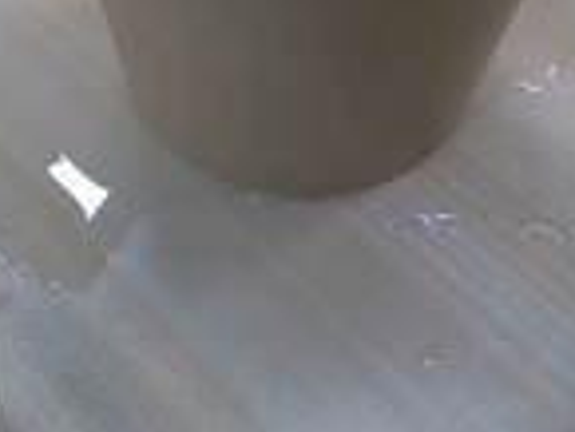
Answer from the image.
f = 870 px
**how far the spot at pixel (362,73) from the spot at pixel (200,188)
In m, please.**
0.033 m

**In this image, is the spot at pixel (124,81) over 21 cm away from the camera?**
no

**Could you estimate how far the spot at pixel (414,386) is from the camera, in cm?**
10.6 cm

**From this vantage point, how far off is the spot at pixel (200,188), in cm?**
12.0 cm

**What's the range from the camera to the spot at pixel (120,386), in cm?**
10.4 cm

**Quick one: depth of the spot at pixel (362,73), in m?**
0.097 m

